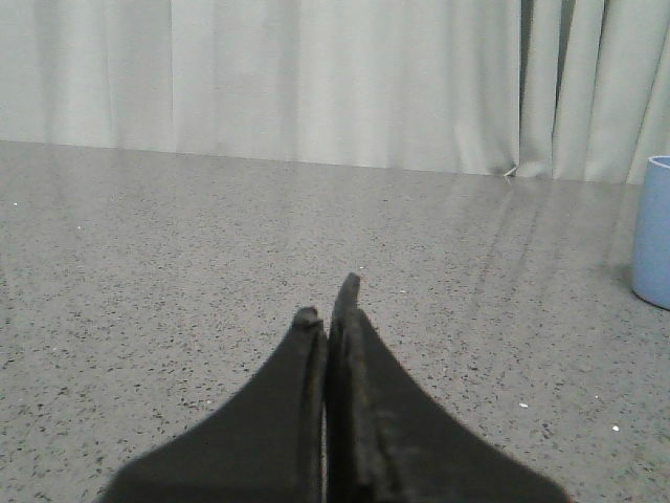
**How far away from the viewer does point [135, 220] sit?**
492 millimetres

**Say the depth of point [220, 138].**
769 millimetres

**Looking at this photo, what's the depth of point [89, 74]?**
735 millimetres

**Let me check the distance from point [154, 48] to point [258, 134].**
182 millimetres

